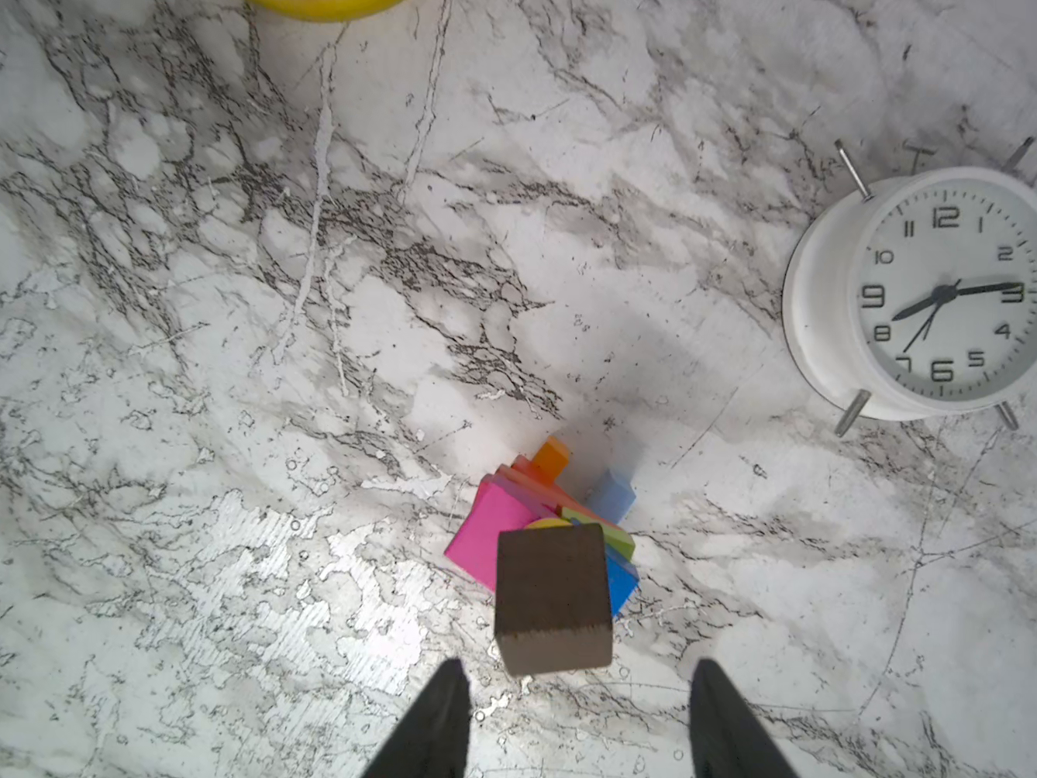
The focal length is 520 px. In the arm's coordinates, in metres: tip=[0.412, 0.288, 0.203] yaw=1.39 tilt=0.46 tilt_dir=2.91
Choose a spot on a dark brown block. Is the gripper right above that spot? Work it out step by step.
Dark brown block: at (554, 631)
Going straight down, the gripper lands at: (574, 612)
Gap right in the image ≈ -0.004 m
Gap up in the image ≈ -0.004 m
Image right, in the arm's axes = (cos(yaw), sin(yaw)) = (cos(1.39), sin(1.39)) = (0.180, 0.984)
Image up, in the arm's axes = (-sin(yaw), cos(yaw)) = (-0.984, 0.180)
Move = gap right × image right + gap up × image up = -0.004 × (0.180, 0.984) + (-0.004) × (-0.984, 0.180) = (0.003, -0.005) m
New position = tip + move = (0.412, 0.288) + (0.003, -0.005) = (0.415, 0.283) m
Length of the move = √(0.003² + (-0.005)²) = 0.006 m
Lined up (within 0.02 m)? 0.006 < 0.02, so yes
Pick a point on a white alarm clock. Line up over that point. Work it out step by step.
White alarm clock: at (931, 269)
Going straight down, the gripper lands at: (574, 612)
Gap right in the image ≈ 0.165 m
Gap up in the image ≈ 0.102 m
Image right, in the arm's axes = (cos(yaw), sin(yaw)) = (cos(1.39), sin(1.39)) = (0.180, 0.984)
Image up, in the arm's axes = (-sin(yaw), cos(yaw)) = (-0.984, 0.180)
Move = gap right × image right + gap up × image up = 0.165 × (0.180, 0.984) + 0.102 × (-0.984, 0.180) = (-0.071, 0.181) m
New position = tip + move = (0.412, 0.288) + (-0.071, 0.181) = (0.341, 0.469) m
Length of the move = √((-0.071)² + 0.181²) = 0.194 m
Lined up already (within 0.02 m)? 0.194 ≥ 0.02, so no
